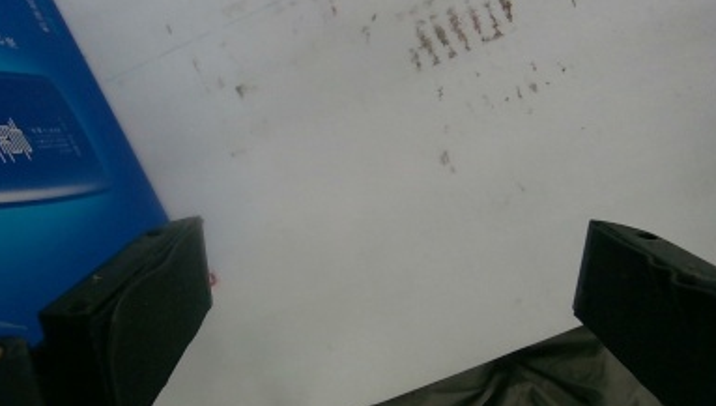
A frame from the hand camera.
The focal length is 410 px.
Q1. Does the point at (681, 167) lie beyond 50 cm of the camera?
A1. no

